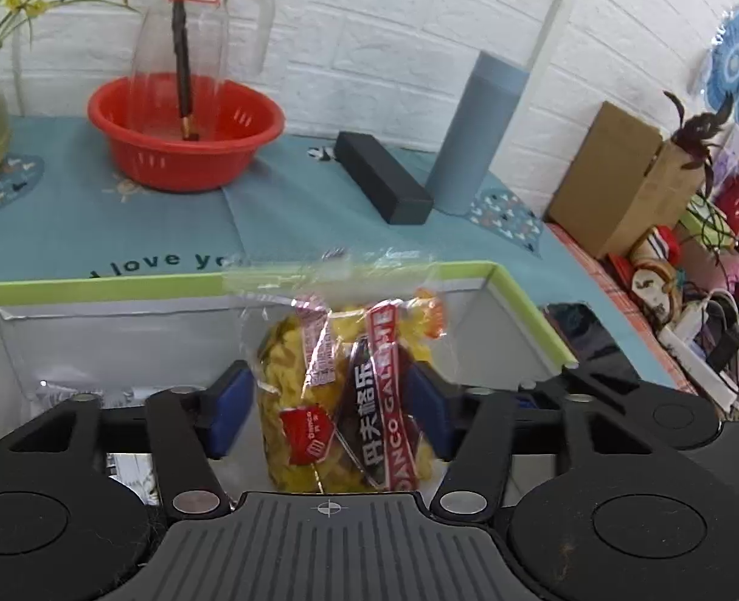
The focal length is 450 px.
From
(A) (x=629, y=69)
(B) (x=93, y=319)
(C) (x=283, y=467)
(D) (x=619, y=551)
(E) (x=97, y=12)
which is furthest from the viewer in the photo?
(A) (x=629, y=69)

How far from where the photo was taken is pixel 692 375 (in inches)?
23.26

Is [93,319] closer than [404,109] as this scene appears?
Yes

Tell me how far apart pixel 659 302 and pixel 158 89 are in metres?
0.804

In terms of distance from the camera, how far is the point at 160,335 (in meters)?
0.196

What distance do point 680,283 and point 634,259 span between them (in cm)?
10.3

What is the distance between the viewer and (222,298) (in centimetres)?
19.8

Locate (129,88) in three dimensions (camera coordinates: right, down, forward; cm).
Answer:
(-22.0, -19.3, 34.1)

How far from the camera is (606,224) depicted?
2.372ft

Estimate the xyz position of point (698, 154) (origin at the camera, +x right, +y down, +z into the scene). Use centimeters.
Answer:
(58.6, -23.7, 61.1)

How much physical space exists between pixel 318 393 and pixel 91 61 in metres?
0.454

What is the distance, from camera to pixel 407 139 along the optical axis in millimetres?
609

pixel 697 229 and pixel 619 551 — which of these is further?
pixel 697 229

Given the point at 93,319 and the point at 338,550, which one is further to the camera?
the point at 93,319

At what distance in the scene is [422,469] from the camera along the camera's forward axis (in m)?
0.151

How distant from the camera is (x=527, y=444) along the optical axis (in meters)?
0.100

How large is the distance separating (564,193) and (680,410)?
2.410ft

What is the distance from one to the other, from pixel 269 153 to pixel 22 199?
265 mm

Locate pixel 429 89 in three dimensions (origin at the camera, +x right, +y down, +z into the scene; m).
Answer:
(0.085, -0.281, 0.560)

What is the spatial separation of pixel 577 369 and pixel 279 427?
13.2 cm

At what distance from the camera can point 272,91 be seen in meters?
0.484

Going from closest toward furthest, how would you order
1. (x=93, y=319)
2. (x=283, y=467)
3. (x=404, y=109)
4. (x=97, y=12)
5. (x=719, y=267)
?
(x=283, y=467) < (x=93, y=319) < (x=97, y=12) < (x=404, y=109) < (x=719, y=267)

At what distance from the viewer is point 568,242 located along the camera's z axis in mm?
768
